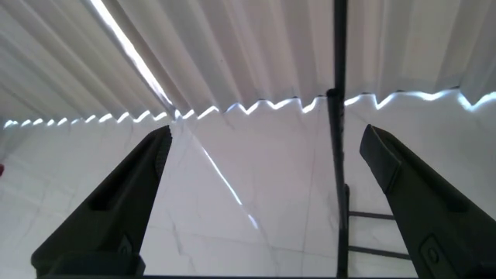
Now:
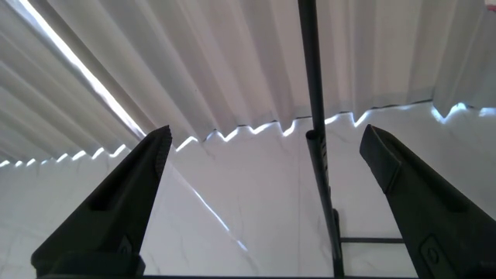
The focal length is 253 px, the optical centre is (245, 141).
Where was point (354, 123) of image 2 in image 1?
[376, 105]
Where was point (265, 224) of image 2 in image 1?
[277, 193]
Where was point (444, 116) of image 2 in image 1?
[472, 104]
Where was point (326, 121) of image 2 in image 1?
[348, 101]
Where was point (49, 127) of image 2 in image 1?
[81, 87]
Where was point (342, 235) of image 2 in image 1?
[351, 209]
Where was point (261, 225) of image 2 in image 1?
[273, 194]
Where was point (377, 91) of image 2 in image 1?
[404, 74]
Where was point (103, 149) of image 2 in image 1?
[128, 114]
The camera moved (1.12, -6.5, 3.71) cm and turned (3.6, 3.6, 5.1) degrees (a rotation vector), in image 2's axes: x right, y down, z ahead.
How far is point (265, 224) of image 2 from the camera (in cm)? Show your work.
Match in image 1: (277, 193)
Lens distortion: small
Without the rotation = (277, 193) rotated by (-3.6, -3.6, -5.1) degrees = (267, 207)
Parallax in y = 207 - 224 = -17 px
Pixels from centre = 207 - 141 = 66 px
Depth = (focal length × move down - pixels from centre × move ahead) / parallax = (253 × (-6.5) - 66 × 3.71) / (-17) = (-1644.5 - 244.86) / (-17) = -1889.36 / (-17) = 111.1 cm
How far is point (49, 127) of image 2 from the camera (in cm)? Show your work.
Match in image 1: (81, 87)
Lens distortion: small
Without the rotation = (81, 87) rotated by (-3.6, -3.6, -5.1) degrees = (56, 117)
Parallax in y = 117 - 127 = -10 px
Pixels from centre = 117 - 141 = -24 px
Depth = (focal length × move down - pixels from centre × move ahead) / parallax = (253 × (-6.5) - (-24) × 3.71) / (-10) = (-1644.5 - (-89.04)) / (-10) = -1555.46 / (-10) = 155.5 cm
